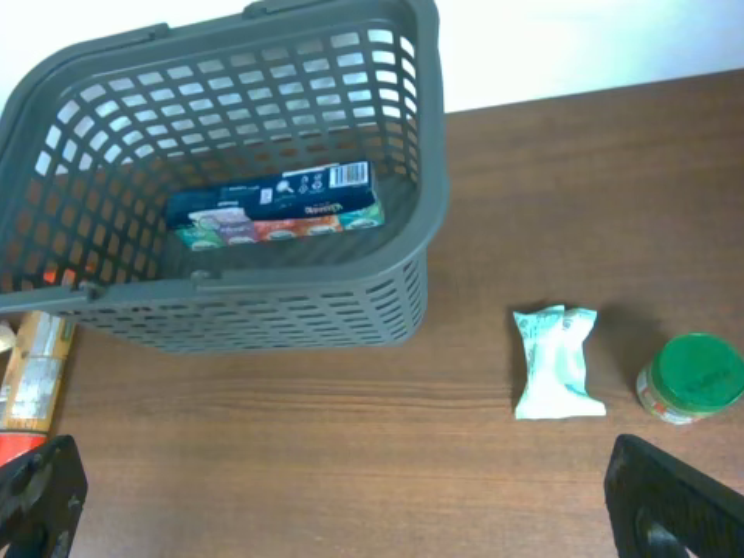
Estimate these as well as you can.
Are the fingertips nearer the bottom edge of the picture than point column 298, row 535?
No
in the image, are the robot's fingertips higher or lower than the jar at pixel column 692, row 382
Lower
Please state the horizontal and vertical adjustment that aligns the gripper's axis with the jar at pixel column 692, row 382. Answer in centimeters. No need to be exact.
Right 29 centimeters, down 19 centimeters
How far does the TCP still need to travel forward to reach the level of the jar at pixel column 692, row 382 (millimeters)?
281 millimeters
